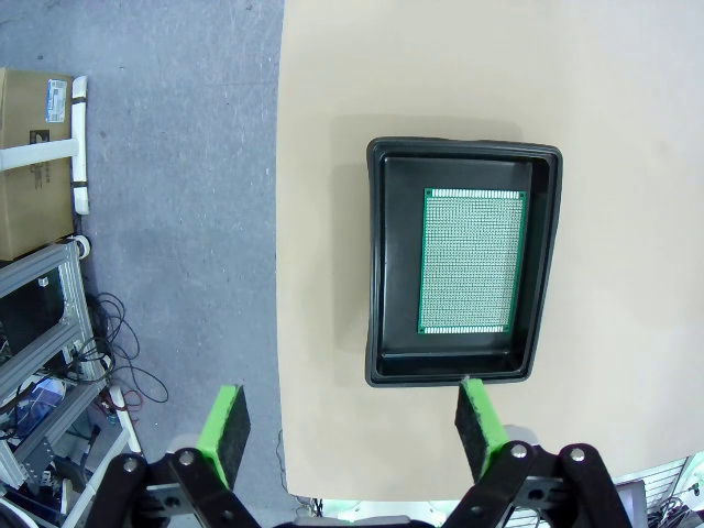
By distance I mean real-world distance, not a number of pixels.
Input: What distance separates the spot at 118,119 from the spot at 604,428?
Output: Just about 146.6 centimeters.
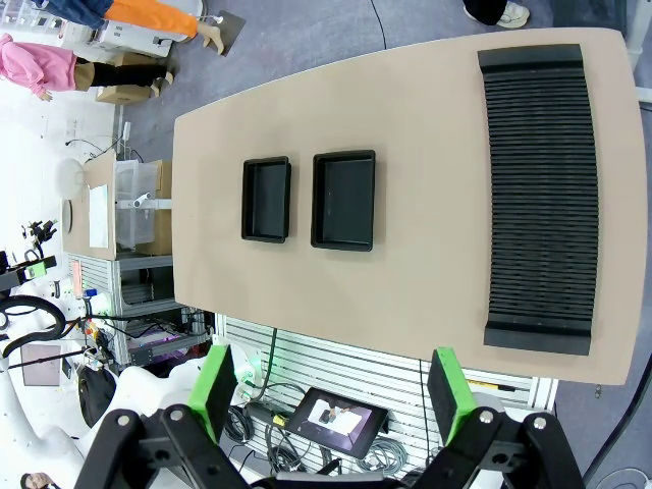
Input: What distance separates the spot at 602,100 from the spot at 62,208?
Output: Just about 306.3 centimeters.
